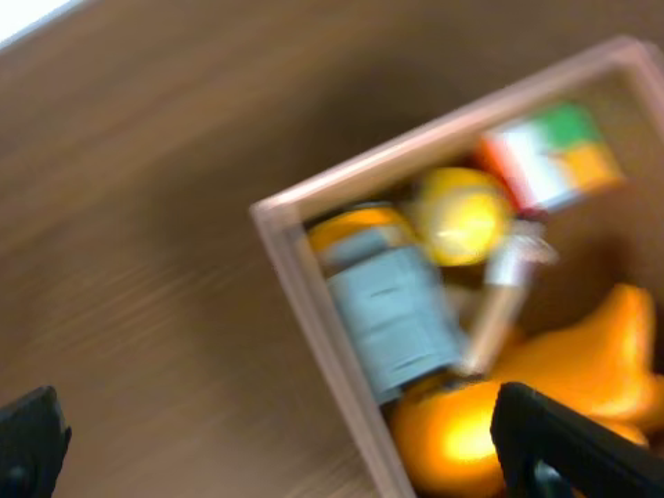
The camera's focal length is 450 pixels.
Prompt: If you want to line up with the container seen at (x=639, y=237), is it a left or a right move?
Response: right

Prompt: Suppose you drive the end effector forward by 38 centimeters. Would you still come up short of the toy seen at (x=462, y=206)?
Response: no

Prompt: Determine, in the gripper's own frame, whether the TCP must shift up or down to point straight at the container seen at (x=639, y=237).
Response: down

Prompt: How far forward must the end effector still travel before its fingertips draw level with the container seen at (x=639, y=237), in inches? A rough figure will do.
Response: 6

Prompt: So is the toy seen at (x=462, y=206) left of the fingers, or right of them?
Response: right

